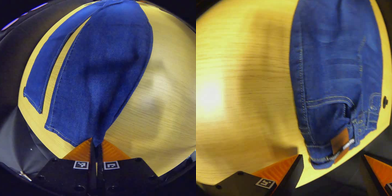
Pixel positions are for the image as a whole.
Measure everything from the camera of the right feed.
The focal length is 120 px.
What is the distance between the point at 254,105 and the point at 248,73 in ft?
0.124

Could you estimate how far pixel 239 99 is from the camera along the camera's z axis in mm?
111

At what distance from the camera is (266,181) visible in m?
0.070

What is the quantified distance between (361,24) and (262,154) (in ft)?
1.104

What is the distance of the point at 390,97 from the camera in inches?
14.55

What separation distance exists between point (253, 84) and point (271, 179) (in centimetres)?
10.4

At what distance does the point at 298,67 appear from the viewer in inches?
5.23

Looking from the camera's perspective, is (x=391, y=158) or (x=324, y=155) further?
(x=391, y=158)

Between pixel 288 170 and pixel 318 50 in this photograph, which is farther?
pixel 318 50

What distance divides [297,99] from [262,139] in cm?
6.7

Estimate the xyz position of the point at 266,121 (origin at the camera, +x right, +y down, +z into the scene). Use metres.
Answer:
(-0.032, 0.028, 0.126)

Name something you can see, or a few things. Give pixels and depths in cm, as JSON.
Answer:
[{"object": "waist", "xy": [345, 135], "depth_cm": 15.2}]

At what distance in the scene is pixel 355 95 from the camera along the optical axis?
6.45 inches

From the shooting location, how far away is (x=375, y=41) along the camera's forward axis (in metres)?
0.243

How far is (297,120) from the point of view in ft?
0.476

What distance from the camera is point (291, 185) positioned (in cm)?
8.2

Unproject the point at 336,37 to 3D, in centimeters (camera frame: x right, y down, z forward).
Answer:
(5.8, -11.0, 15.1)
